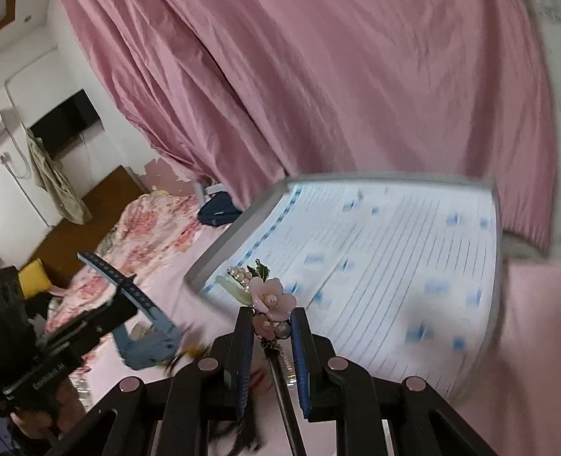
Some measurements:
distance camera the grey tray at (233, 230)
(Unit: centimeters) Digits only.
39.8
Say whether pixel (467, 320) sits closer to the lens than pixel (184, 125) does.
yes
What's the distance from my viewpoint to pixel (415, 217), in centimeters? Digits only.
27.6
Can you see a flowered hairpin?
yes
